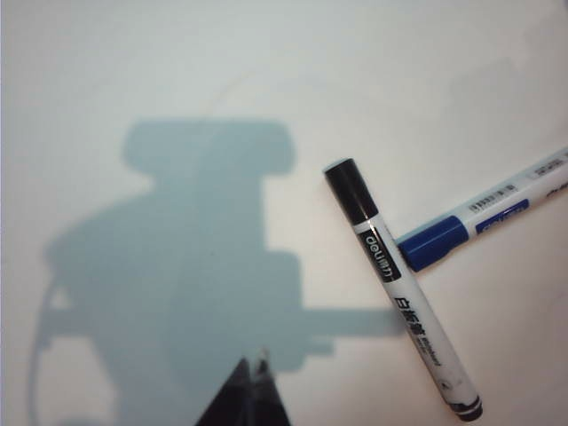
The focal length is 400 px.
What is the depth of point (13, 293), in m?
0.22
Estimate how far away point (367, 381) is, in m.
0.21
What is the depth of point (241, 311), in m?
0.21
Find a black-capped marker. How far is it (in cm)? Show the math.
Position in the image: (424, 328)
Endpoints: (391, 299), (417, 284)
Apparent span = √((417 - 391)² + (299 - 284)²) = 30 px
Real span ≈ 1.5 cm
Depth = focal length · real span / apparent span = 400 · 1.5 / 30 = 20.0 cm
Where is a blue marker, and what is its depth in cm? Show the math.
Position in the image: (430, 241)
Endpoints: (481, 194), (497, 223)
Apparent span = √((497 - 481)² + (223 - 194)²) = 33 px
Real span ≈ 1.6 cm
Depth = focal length · real span / apparent span = 400 · 1.6 / 33 = 19.4 cm
